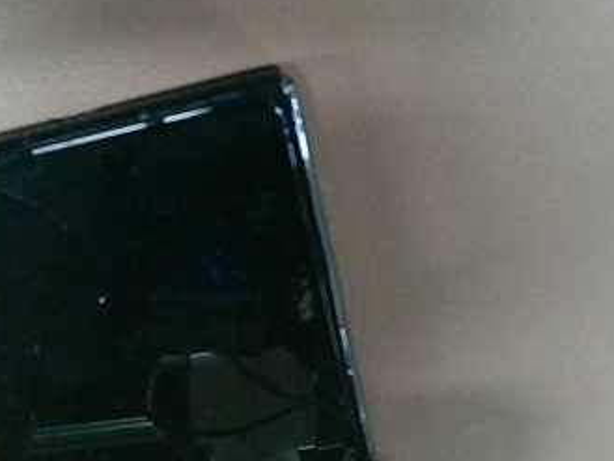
**Question:** The spot at 428,303 closer than the spot at 142,234?
[a] Yes
[b] No
**Answer:** [b] No

**Question:** Out of the spot at 588,456 and the spot at 237,273, which is closer in?
[a] the spot at 237,273
[b] the spot at 588,456
**Answer:** [a] the spot at 237,273

**Question:** Could you work out the distance between the spot at 588,456 and the spot at 237,273?
[a] 3.5 inches
[b] 1.7 inches
**Answer:** [a] 3.5 inches

**Question:** From the camera, how far is the spot at 6,422?
[a] 3.1 inches
[b] 5.1 inches
[c] 1.9 inches
[d] 8.4 inches
**Answer:** [b] 5.1 inches

**Question:** Estimate the distance between the camera and the spot at 202,43.
[a] 4.5 inches
[b] 2.7 inches
**Answer:** [a] 4.5 inches

**Question:** How far is the spot at 428,303 to the spot at 6,422?
[a] 3.2 inches
[b] 1.1 inches
[c] 1.8 inches
[d] 0.6 inches
**Answer:** [a] 3.2 inches

**Question:** How far away does the spot at 38,28 sit from the point where this was shot?
[a] 4.3 inches
[b] 2.0 inches
[c] 20.0 inches
[d] 9.3 inches
**Answer:** [a] 4.3 inches

